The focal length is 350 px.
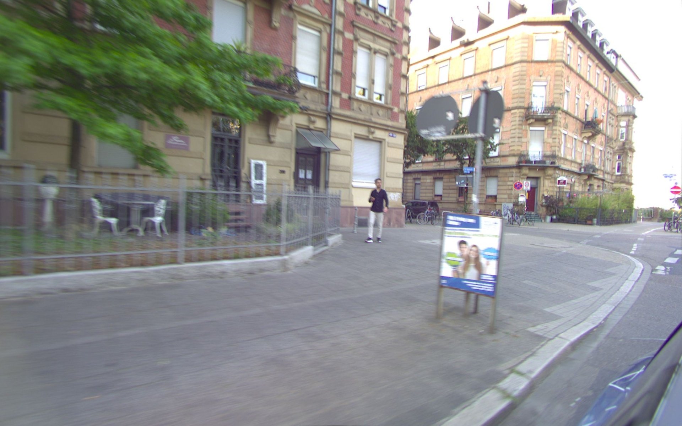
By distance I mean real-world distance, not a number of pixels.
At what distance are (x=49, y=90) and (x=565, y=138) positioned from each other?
34.1 metres

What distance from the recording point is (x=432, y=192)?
3548cm

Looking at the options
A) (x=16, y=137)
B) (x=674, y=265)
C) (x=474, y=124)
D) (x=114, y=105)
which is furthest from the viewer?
(x=674, y=265)

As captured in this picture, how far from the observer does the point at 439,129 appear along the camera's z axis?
4585mm

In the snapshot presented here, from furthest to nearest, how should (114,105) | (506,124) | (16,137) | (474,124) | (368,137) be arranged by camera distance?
(506,124), (368,137), (16,137), (114,105), (474,124)

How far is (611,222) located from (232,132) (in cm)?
2976

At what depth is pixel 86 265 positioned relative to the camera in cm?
461

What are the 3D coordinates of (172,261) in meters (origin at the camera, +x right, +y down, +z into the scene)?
(-2.36, 0.73, 5.07)

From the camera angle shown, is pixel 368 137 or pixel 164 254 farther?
pixel 368 137

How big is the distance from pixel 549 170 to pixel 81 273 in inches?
1229

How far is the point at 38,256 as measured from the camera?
15.4ft

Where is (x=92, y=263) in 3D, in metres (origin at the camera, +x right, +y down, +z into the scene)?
(-3.25, 0.69, 4.69)

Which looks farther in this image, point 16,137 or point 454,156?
point 454,156

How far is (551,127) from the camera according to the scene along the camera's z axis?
2820 cm

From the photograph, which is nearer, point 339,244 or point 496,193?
point 339,244

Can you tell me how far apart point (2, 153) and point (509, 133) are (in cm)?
3091

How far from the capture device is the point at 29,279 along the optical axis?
396cm

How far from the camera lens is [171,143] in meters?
10.3

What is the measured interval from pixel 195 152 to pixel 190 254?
19.7 ft

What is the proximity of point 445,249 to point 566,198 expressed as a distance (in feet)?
100

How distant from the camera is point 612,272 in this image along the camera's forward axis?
784cm

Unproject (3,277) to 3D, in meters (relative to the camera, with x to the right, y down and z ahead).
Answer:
(-3.62, 0.71, 3.83)

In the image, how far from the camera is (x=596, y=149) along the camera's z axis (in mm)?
35136
